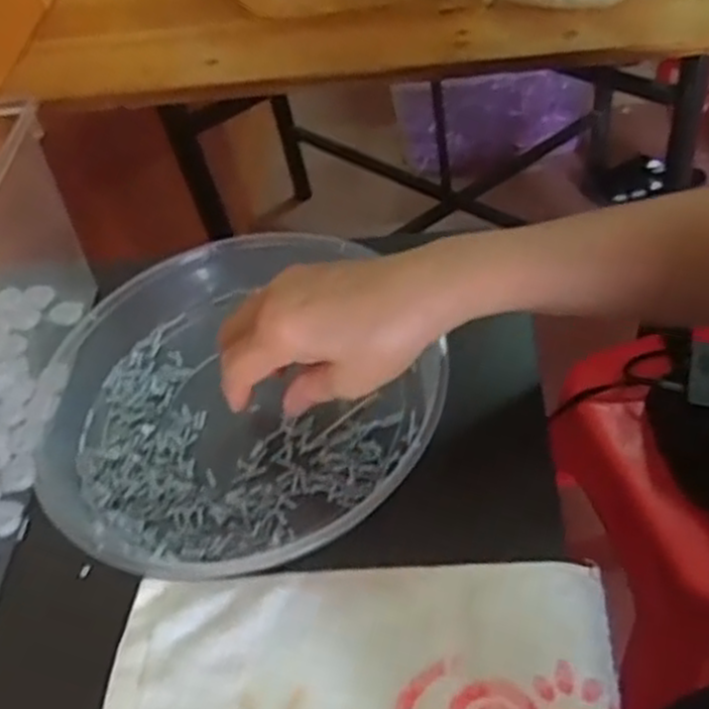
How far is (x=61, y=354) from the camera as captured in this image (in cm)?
52.4

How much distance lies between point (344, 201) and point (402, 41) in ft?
3.615

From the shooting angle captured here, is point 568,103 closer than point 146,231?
No

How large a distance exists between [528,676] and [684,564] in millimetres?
393

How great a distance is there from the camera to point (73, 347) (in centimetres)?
52.3

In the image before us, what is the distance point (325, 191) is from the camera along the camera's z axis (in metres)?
1.833

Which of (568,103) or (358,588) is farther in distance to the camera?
(568,103)

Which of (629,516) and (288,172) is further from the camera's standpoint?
(288,172)

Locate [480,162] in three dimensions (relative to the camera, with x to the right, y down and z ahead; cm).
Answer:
(27.5, -41.8, 166.5)

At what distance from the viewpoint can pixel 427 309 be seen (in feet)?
1.275

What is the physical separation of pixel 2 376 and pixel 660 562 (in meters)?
0.562

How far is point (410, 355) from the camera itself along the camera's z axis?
39.6 centimetres

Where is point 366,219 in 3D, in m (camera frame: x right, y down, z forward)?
(0.031, -0.336, 1.926)

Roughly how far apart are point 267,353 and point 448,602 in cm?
15.0

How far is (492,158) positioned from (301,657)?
1436mm

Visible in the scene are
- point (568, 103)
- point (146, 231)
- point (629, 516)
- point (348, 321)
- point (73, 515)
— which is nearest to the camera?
point (348, 321)

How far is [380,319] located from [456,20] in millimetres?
517

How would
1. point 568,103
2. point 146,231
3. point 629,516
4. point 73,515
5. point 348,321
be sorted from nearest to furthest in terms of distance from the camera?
point 348,321 < point 73,515 < point 629,516 < point 146,231 < point 568,103

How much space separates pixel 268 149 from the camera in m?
1.695

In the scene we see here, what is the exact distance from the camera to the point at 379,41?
76.6cm

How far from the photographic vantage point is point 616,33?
0.726 metres

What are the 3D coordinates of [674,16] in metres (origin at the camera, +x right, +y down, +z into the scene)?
(0.318, -0.336, 0.735)

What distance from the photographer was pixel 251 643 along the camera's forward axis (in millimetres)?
391
